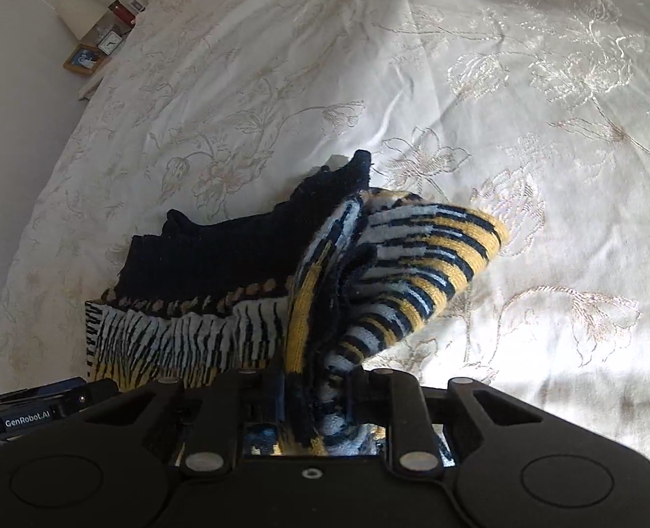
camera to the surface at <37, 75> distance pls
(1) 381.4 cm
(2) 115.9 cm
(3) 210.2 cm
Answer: 2
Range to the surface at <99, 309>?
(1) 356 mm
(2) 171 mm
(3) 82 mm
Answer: 1
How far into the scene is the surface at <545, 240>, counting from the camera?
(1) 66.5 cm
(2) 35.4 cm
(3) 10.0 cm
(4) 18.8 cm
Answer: 4
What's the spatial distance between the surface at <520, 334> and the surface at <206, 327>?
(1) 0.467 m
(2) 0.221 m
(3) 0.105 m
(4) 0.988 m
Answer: 2
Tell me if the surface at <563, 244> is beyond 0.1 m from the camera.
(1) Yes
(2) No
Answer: 1
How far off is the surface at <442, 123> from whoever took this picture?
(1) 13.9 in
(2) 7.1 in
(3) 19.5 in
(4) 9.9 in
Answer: 4
